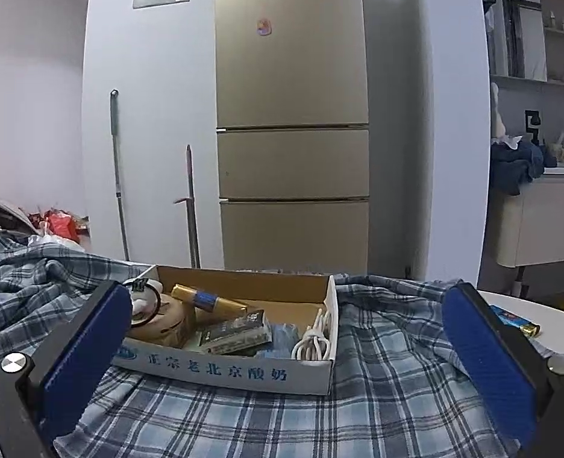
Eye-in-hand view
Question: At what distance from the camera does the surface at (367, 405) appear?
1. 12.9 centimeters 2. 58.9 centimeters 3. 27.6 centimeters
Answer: 3

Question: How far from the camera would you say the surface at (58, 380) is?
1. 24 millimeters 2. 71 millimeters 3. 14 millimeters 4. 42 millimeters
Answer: 2

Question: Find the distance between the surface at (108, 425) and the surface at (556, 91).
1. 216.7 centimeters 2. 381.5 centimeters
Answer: 1

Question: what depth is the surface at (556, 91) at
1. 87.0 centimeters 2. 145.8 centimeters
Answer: 2

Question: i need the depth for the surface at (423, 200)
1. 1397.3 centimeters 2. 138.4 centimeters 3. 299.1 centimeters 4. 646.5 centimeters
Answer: 2

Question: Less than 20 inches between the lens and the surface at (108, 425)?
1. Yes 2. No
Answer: 1

